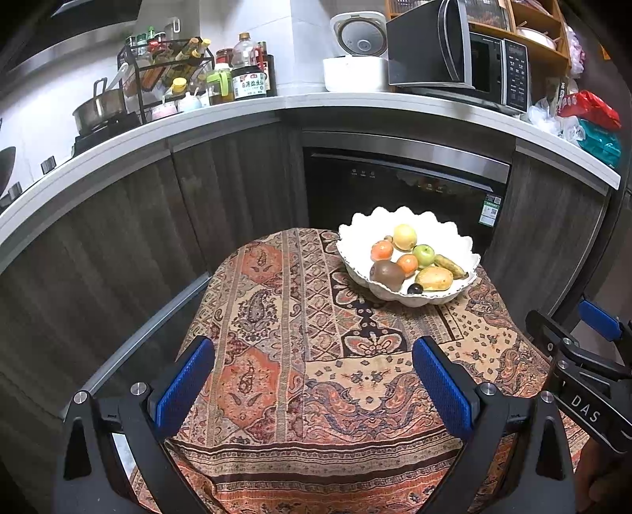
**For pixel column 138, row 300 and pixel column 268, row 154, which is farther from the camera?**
It would be pixel column 268, row 154.

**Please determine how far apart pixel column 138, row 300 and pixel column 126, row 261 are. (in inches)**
Roughly 3.9 inches.

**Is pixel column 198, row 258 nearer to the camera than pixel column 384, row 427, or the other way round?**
Pixel column 384, row 427, it seems.

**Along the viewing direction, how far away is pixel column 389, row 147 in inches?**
Around 21.6 inches.

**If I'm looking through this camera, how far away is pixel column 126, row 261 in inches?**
Maybe 15.1 inches.

